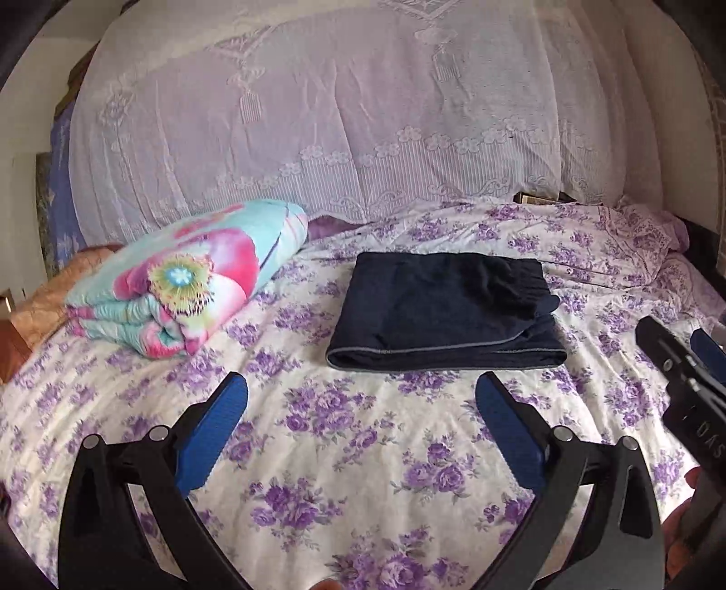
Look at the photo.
In camera coordinates, the purple-flowered bedsheet at pixel (363, 454) has a depth of 186 mm.
Checking the dark navy pants at pixel (447, 311) against the point at (262, 518), the farther from the camera turns out to be the dark navy pants at pixel (447, 311).
From the camera's viewpoint, the farther of the point at (528, 267) and the folded bright floral blanket at pixel (181, 290) is the point at (528, 267).
The point at (183, 183) lies at roughly 588 mm from the camera.
The scene depth at the point at (531, 380) is 228 mm.
From the viewpoint of this photo, the point at (406, 141) is 511 mm away.
The point at (367, 200) appears at a camera distance of 593 mm.
The point at (522, 311) has a depth from the camera of 275 mm.
